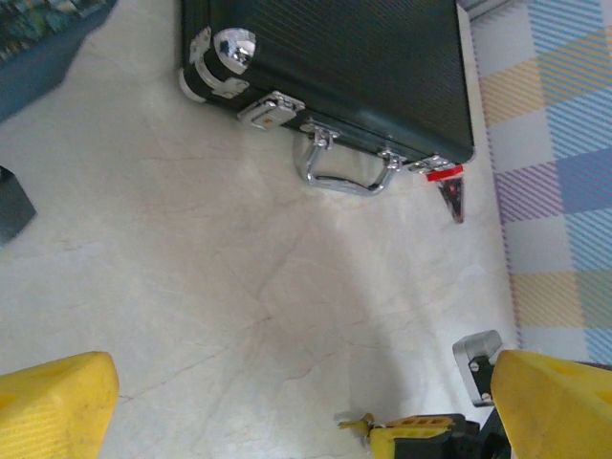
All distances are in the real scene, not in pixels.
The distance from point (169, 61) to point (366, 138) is 15.5 cm.
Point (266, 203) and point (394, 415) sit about 22.7 cm from each other.
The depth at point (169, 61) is 23.0 cm.
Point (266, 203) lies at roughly 26.8 cm from the camera.
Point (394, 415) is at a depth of 33.7 cm.
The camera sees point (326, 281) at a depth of 30.0 cm.
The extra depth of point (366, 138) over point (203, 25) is 10.0 cm.
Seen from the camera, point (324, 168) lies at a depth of 31.6 cm.
